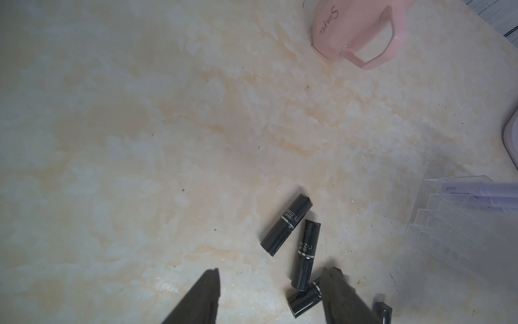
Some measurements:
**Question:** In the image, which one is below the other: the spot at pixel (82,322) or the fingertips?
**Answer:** The spot at pixel (82,322)

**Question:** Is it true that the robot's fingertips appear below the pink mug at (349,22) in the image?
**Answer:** Yes

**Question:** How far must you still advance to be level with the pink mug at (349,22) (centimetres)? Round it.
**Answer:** About 16 centimetres

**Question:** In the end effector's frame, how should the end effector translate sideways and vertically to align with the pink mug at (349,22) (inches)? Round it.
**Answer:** Right 3 inches, up 5 inches

